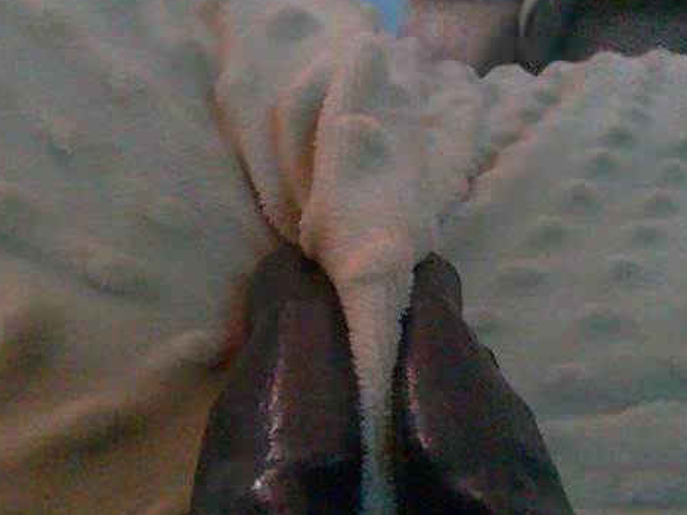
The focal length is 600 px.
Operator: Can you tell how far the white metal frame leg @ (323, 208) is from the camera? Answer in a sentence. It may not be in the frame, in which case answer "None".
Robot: None
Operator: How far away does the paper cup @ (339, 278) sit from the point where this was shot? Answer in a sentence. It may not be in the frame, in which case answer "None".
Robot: None
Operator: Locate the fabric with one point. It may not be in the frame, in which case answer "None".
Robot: (361, 189)
